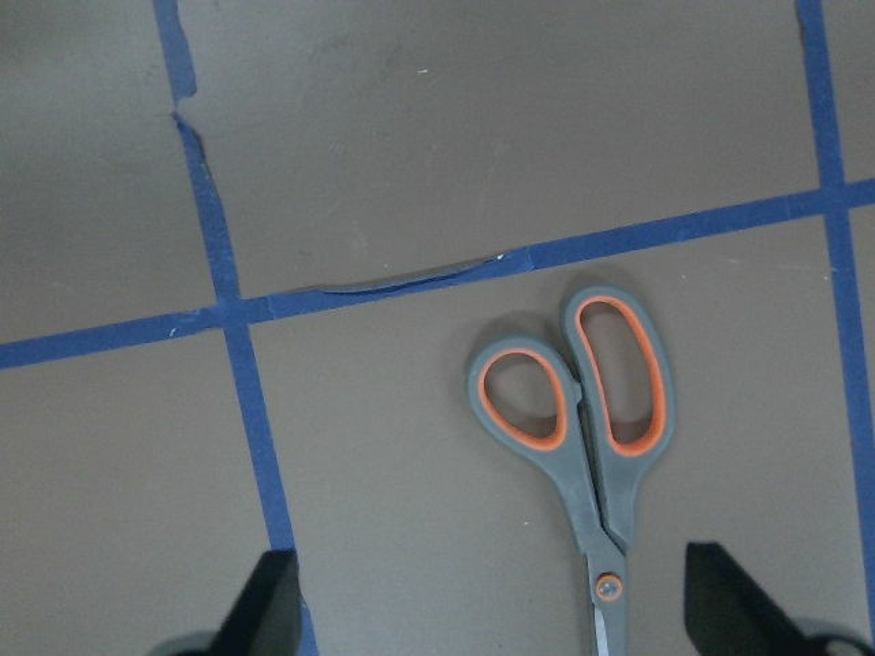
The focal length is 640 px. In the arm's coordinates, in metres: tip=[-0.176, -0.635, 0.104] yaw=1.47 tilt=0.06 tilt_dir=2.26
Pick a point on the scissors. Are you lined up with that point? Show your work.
Scissors: at (599, 511)
Spot straight below the gripper: (462, 458)
Offset right in the image ≈ 0.053 m
Offset up in the image ≈ -0.022 m
Image right, in the arm's axes = (cos(yaw), sin(yaw)) = (cos(1.47), sin(1.47)) = (0.101, 0.995)
Image up, in the arm's axes = (-sin(yaw), cos(yaw)) = (-0.995, 0.101)
Move = offset right × image right + offset up × image up = 0.053 × (0.101, 0.995) + (-0.022) × (-0.995, 0.101) = (0.027, 0.051) m
Goal = tip + move = (-0.176, -0.635) + (0.027, 0.051) = (-0.149, -0.584) m
Length of the move = √(0.027² + 0.051²) = 0.058 m
Lined up (within 0.02 m)? 0.058 ≥ 0.02, so no
